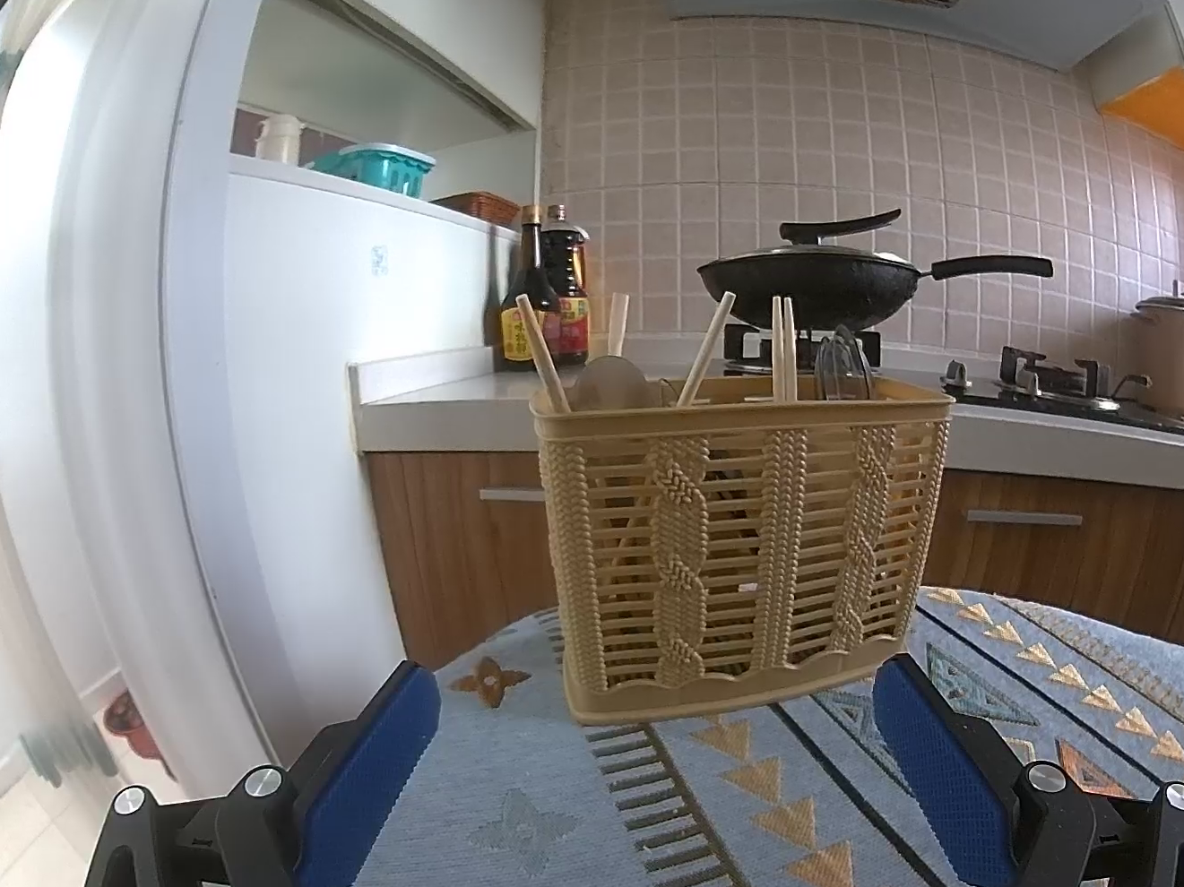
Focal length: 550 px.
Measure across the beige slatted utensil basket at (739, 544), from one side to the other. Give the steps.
Physical size ≈ 15.9 cm
Edges: (738, 377), (764, 701)
Size in pixels = √((764 − 738)² + (701 − 377)²) = 325 px
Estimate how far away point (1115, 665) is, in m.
0.238
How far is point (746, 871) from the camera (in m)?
0.164
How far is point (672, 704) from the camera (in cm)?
24.6
